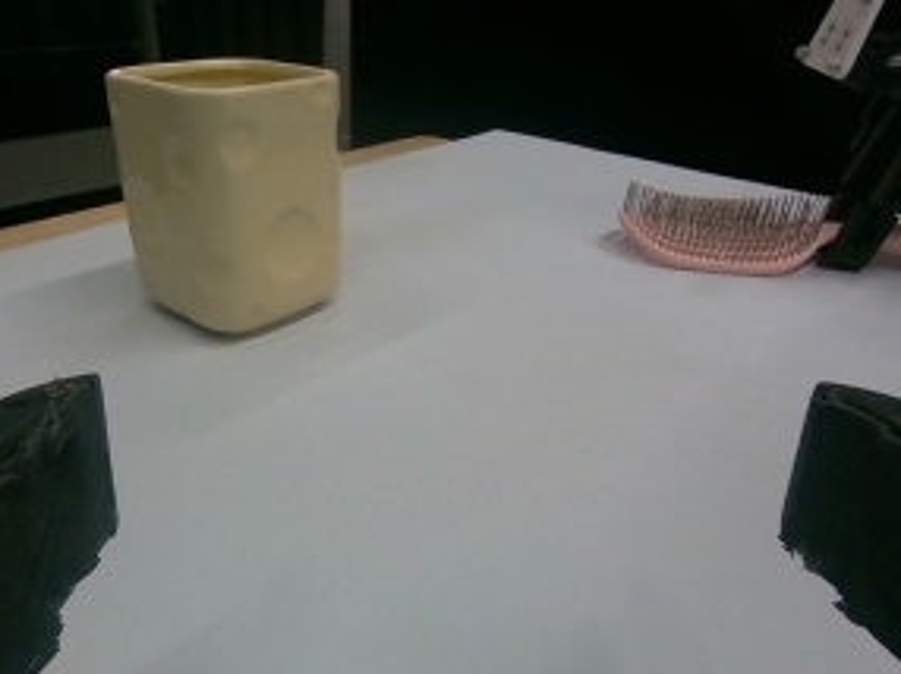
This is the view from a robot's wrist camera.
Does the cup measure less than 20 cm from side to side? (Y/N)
Y

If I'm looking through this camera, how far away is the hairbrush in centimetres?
Approximately 42.5 cm

